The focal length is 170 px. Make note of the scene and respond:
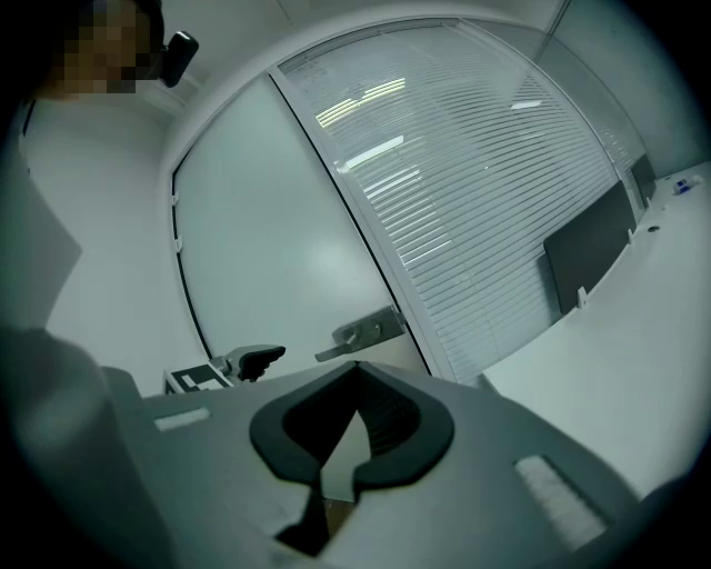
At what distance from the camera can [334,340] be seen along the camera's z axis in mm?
472

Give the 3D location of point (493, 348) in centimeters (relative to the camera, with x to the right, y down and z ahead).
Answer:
(39.2, 19.5, 38.4)

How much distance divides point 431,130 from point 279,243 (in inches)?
22.80

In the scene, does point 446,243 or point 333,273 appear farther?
point 333,273

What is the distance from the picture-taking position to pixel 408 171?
39.9cm

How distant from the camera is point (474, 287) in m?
0.391

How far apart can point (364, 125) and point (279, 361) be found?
0.826m

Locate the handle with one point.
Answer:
(360, 335)

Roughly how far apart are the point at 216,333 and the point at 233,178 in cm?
65.4

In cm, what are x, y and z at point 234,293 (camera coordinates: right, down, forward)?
(-45.3, 5.0, 54.1)

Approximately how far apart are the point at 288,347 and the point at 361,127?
2.430ft

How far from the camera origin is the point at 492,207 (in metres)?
0.361

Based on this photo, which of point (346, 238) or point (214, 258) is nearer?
point (346, 238)

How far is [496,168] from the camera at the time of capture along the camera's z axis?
0.345 meters

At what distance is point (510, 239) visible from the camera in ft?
1.171

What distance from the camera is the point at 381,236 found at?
412mm

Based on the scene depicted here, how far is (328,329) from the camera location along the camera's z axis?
479 millimetres

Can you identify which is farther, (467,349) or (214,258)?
(214,258)
